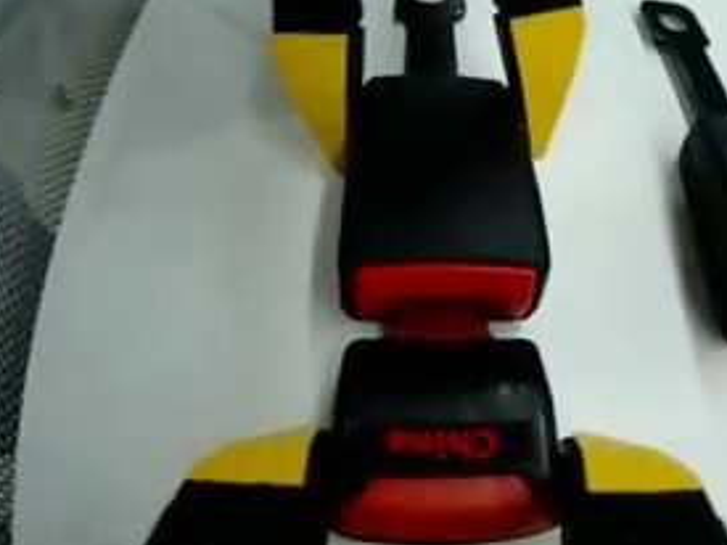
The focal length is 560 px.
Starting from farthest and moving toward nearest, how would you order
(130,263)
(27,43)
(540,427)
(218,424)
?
(27,43), (130,263), (218,424), (540,427)

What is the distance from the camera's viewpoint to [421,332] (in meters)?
0.130

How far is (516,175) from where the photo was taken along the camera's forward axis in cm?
13.3

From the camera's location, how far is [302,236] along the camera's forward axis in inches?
6.33

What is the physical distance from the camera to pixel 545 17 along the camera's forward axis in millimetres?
126

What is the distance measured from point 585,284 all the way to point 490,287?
41 mm

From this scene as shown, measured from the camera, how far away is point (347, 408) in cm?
11.9

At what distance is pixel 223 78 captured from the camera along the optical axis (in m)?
0.191

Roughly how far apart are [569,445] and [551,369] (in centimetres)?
3.5

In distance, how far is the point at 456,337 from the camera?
128mm

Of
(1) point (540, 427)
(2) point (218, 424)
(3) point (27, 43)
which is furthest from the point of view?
(3) point (27, 43)

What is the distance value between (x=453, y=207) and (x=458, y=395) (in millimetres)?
43

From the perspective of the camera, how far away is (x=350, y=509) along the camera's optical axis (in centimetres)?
10.8

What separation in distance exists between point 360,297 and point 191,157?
8.3 centimetres

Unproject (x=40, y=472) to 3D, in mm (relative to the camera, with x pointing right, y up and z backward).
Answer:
(-91, -59, -132)

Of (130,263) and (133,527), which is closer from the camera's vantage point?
(133,527)

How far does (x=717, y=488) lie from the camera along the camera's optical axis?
0.120m

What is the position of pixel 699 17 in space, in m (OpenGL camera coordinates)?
(0.151, 0.112, -0.200)

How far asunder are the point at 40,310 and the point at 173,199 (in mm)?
56

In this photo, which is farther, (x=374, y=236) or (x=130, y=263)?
(x=130, y=263)

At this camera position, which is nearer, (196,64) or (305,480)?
(305,480)

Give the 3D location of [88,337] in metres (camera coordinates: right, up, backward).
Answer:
(-0.080, -0.021, -0.149)

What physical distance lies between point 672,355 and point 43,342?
0.596 ft
